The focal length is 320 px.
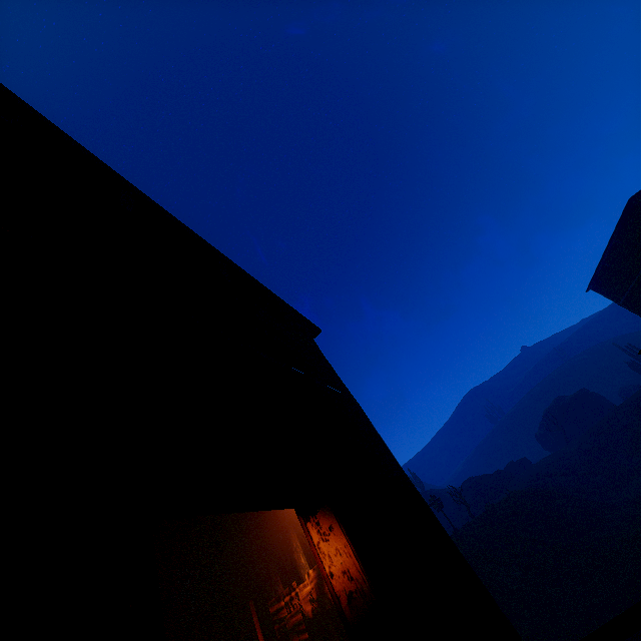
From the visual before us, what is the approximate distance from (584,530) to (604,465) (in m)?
15.1

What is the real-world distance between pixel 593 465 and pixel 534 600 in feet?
76.2

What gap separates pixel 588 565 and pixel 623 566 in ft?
6.94

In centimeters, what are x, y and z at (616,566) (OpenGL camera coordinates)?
(1576, -1309, -1706)

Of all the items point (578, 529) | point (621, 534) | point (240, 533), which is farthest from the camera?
point (578, 529)

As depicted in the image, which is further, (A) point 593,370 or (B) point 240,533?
(A) point 593,370

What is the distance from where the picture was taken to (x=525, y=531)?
22469mm

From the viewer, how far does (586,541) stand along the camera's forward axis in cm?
2030

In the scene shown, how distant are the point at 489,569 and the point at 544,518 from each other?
7591mm

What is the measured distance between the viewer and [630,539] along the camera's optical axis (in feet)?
58.9

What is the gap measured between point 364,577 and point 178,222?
4607 mm

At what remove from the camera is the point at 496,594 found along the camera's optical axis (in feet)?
57.4

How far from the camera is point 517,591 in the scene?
17578mm

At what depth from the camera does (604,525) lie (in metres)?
21.4

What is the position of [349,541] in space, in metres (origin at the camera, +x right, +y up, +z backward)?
(0.21, -1.61, -2.33)

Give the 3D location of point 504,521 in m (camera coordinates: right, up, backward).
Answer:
(14.07, -15.37, -24.53)

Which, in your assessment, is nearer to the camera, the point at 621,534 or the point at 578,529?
the point at 621,534

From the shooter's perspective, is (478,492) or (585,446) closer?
(585,446)

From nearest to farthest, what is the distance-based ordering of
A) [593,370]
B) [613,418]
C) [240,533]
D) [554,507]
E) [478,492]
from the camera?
[240,533] → [554,507] → [613,418] → [478,492] → [593,370]

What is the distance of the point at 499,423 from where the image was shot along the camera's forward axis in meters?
75.6

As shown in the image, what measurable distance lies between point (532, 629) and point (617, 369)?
61.3 metres

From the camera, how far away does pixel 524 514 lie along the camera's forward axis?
81.0 feet

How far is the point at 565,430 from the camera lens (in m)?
45.1
